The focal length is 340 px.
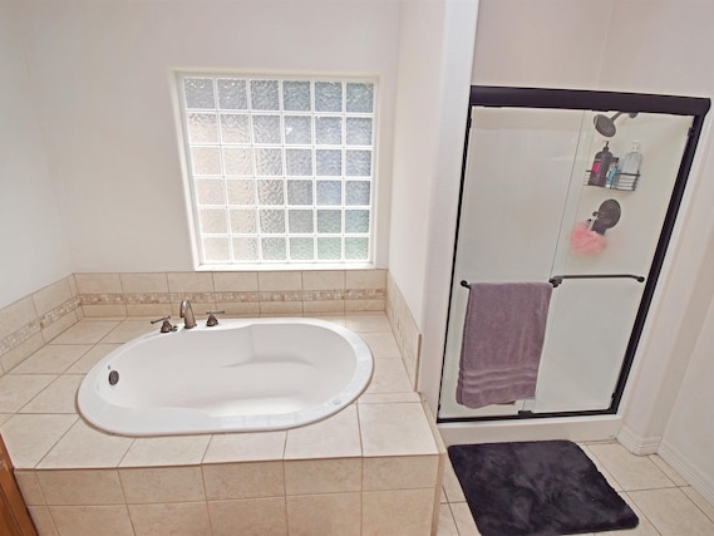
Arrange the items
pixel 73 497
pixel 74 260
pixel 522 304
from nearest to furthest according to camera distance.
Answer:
pixel 73 497, pixel 522 304, pixel 74 260

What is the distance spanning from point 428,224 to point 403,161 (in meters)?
0.57

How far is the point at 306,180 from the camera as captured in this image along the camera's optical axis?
2.05 meters

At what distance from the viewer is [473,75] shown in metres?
1.76

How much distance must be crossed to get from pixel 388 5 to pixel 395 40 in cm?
16

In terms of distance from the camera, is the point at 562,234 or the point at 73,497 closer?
the point at 73,497

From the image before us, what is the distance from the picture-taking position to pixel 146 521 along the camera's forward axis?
47.4 inches

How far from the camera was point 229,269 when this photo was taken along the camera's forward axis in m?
2.10

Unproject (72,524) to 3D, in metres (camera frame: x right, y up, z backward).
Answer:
(-1.02, -0.92, -1.18)

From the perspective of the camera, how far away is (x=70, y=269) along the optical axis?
200 centimetres

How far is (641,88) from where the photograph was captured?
162 cm

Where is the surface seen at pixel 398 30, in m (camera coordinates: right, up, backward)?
(0.21, 1.24, -1.77)

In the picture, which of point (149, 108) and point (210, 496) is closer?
point (210, 496)

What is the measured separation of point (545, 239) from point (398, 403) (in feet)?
3.90

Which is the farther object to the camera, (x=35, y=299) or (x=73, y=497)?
(x=35, y=299)

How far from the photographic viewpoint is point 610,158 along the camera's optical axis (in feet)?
5.65

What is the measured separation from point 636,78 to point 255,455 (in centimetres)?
236

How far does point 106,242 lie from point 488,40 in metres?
2.40

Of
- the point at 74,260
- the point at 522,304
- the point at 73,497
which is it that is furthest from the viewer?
the point at 74,260

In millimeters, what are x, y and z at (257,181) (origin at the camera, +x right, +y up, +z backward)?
(-607, 528, -2036)

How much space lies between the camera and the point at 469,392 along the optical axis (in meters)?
1.65

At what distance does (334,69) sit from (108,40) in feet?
3.75

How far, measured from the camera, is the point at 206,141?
1950mm
